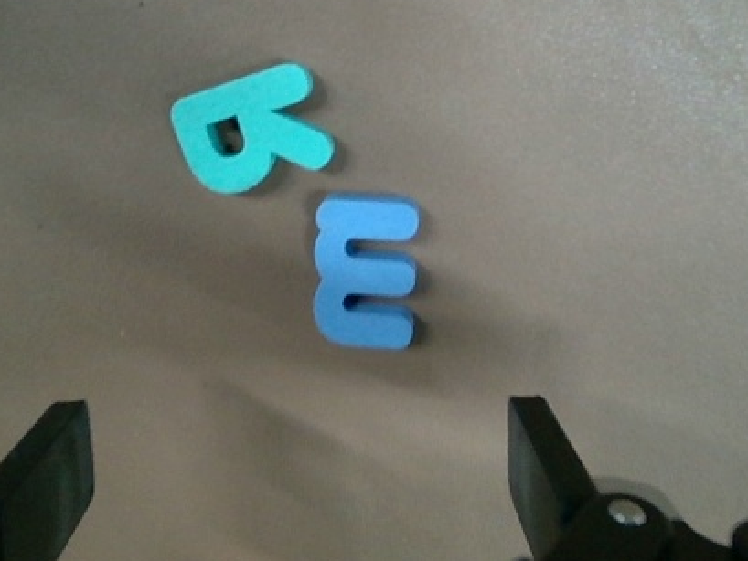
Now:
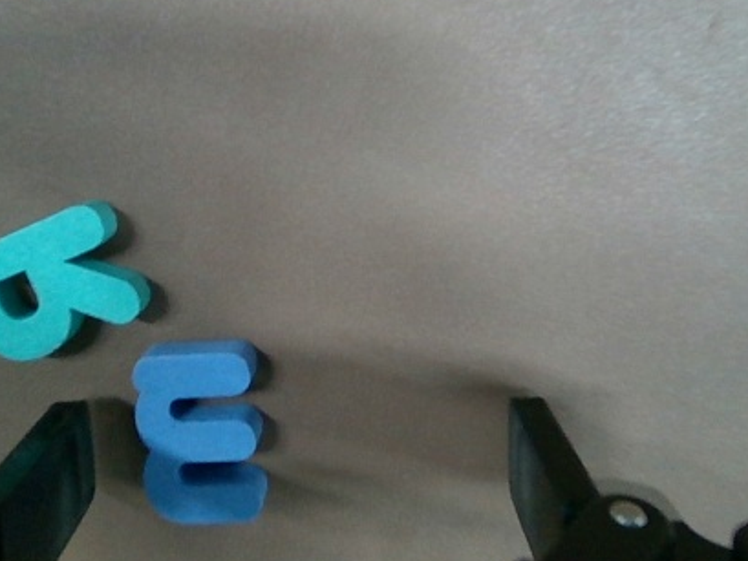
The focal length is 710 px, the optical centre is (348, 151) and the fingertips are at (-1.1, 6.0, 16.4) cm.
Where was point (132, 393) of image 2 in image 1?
[314, 230]
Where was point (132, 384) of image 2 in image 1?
[315, 223]
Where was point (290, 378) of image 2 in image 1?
[443, 233]
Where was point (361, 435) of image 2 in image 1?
[498, 289]
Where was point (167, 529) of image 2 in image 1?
[328, 344]
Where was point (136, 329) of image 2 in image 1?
[317, 177]
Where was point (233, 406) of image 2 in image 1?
[396, 252]
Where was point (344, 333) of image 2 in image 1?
[486, 203]
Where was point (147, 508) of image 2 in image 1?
[313, 325]
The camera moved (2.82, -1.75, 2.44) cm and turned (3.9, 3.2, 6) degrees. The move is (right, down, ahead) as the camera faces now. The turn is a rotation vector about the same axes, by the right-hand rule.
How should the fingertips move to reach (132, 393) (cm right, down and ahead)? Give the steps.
Match in image 1: (314, 230)
Lens distortion: small
Corrected for the turn = (314, 230) rotated by (-3.9, -3.2, -6) degrees = (285, 285)
Parallax in x = 285 - 132 = 153 px
Pixels from centre = 285 - 348 = -63 px
Depth = (focal length * move right - pixels from centre * move ahead) / parallax = (710 * 2.82 - (-63) * 2.44) / 153 = (2002.2 - (-153.72)) / 153 = 2155.92 / 153 = 14.1 cm
Right of the camera = (x - centre x) * depth / focal length = (132 - 348) * 14.1 / 710 = -4.3 cm
Down from the camera = (y - centre y) * depth / focal length = (393 - 151) * 14.1 / 710 = 4.8 cm
From the fingertips = (right, down, depth) - fingertips = (-4.3, 4.8, 14.1) - (-1.1, 6.0, 16.4) = (-3.2, -1.2, -2.3) cm
Would the fingertips close on that exact spot? maybe
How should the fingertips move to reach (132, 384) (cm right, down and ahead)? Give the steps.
Match in image 1: (315, 223)
Lens distortion: small
Corrected for the turn = (315, 223) rotated by (-3.9, -3.2, -6) degrees = (285, 278)
Parallax in x = 285 - 132 = 153 px
Pixels from centre = 285 - 348 = -63 px
Depth = (focal length * move right - pixels from centre * move ahead) / parallax = (710 * 2.82 - (-63) * 2.44) / 153 = (2002.2 - (-153.72)) / 153 = 2155.92 / 153 = 14.1 cm
Right of the camera = (x - centre x) * depth / focal length = (132 - 348) * 14.1 / 710 = -4.3 cm
Down from the camera = (y - centre y) * depth / focal length = (384 - 151) * 14.1 / 710 = 4.6 cm
From the fingertips = (right, down, depth) - fingertips = (-4.3, 4.6, 14.1) - (-1.1, 6.0, 16.4) = (-3.2, -1.4, -2.3) cm
Would the fingertips close on that exact spot? maybe
